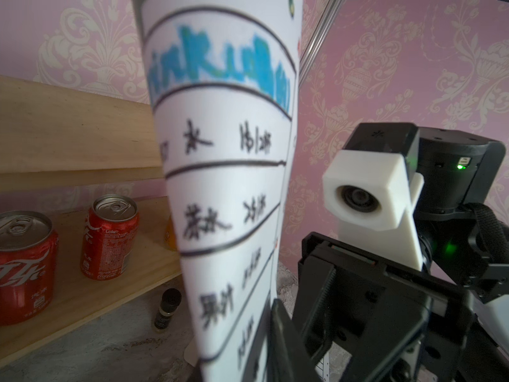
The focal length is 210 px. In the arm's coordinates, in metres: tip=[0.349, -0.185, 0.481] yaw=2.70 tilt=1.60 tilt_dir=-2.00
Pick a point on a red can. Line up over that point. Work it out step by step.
Red can: pixel (13, 243)
Spot straight below the gripper: (254, 308)
Offset right in the image: about -0.195 m
Offset up in the image: about 0.103 m
Image right, in the arm's axes = (cos(yaw), sin(yaw)) = (cos(2.70), sin(2.70)) = (-0.904, 0.427)
Image up, in the arm's axes = (-sin(yaw), cos(yaw)) = (-0.427, -0.904)
Move = offset right * image right + offset up * image up = -0.195 * (-0.904, 0.427) + 0.103 * (-0.427, -0.904) = (0.132, -0.176) m
Target = tip + move = (0.349, -0.185) + (0.132, -0.176) = (0.481, -0.361) m
Distance to move = sqrt(0.132^2 + (-0.176)^2) = 0.220 m
Lined up to begin with (within 0.02 m)? 0.220 >= 0.02, so no
